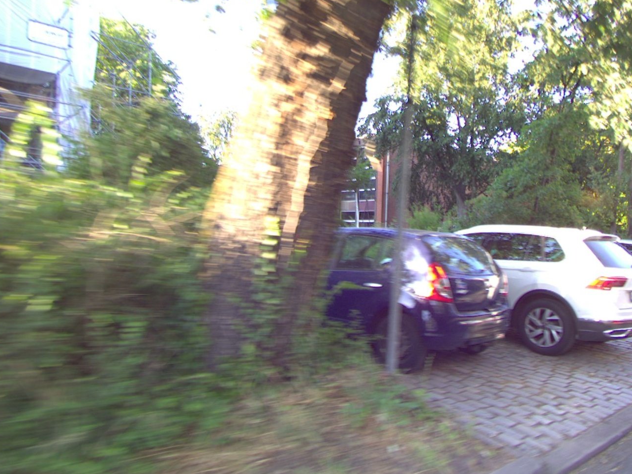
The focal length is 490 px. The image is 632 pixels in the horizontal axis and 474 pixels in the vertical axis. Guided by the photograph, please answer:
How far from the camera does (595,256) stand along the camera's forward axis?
19.8 feet

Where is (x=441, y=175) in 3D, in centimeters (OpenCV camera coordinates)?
(736, -344, 2852)

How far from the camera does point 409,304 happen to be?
4992 mm

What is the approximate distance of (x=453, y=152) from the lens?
2834 centimetres

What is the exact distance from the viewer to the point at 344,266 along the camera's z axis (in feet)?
18.9

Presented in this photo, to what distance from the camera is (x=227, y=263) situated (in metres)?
3.14

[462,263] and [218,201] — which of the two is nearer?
[218,201]

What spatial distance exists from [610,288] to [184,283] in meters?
5.14

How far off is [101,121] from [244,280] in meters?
4.25

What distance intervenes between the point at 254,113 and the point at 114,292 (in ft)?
5.12

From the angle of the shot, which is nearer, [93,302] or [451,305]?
[93,302]

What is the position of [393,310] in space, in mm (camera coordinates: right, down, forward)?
(853, 782, 5347)

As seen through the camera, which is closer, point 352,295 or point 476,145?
point 352,295

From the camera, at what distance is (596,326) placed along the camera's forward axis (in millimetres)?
5840

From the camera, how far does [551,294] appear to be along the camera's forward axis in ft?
20.8

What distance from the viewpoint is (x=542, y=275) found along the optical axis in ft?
20.9

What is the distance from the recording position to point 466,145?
2688 centimetres

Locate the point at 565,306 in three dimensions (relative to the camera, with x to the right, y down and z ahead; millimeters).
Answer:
(3156, 845, 6078)

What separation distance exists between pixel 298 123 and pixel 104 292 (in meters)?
1.69

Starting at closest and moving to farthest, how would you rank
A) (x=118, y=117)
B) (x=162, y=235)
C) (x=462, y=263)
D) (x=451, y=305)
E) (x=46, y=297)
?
1. (x=46, y=297)
2. (x=162, y=235)
3. (x=451, y=305)
4. (x=462, y=263)
5. (x=118, y=117)

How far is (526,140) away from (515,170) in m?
2.23

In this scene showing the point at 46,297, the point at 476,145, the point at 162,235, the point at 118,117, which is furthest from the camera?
the point at 476,145

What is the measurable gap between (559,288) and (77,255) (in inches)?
220
